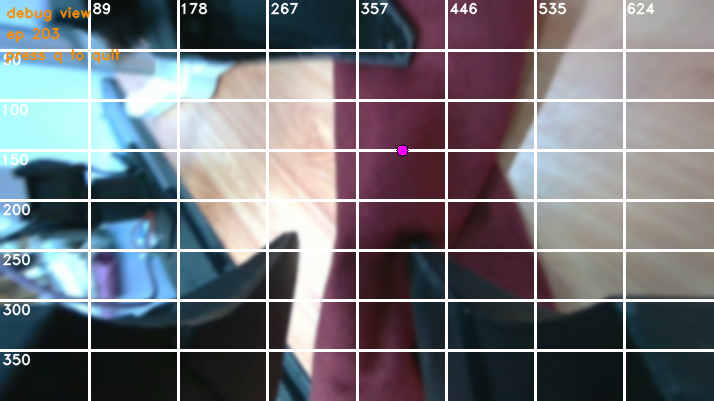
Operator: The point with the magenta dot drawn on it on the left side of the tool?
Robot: nope
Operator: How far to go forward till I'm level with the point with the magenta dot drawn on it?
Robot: 0.8 in
